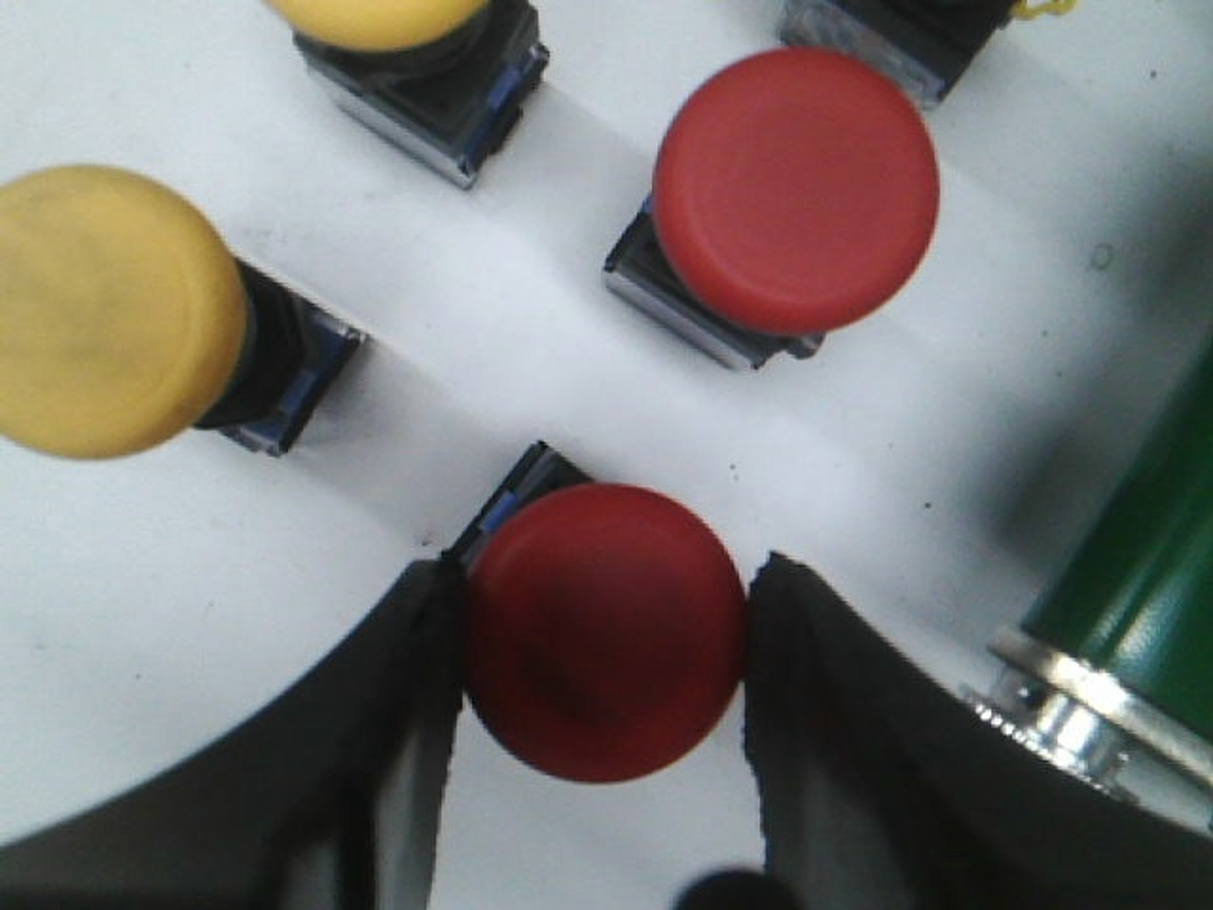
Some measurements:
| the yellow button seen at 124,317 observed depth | 0.118 m. |
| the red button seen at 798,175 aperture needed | 0.038 m. |
